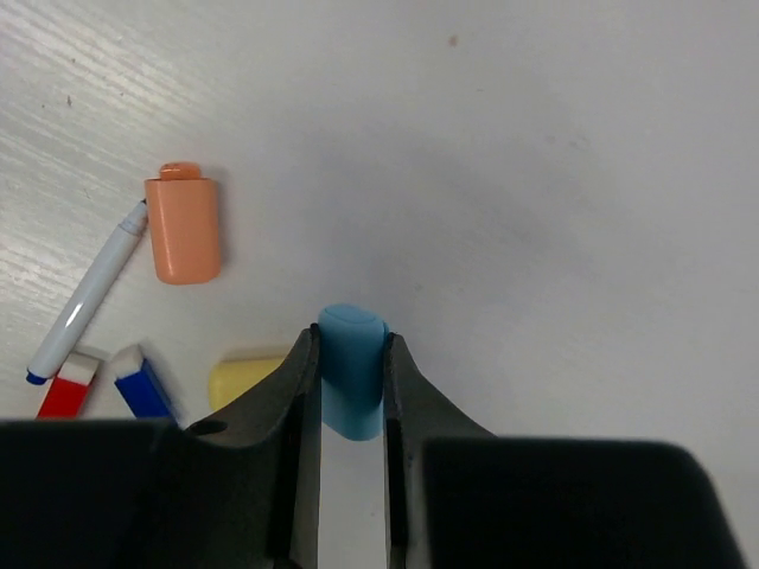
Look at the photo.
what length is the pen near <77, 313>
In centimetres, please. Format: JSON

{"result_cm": 8.2}

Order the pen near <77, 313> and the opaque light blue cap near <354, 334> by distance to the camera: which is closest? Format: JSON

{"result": "opaque light blue cap"}

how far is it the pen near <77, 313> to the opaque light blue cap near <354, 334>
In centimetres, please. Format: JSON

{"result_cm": 11.8}

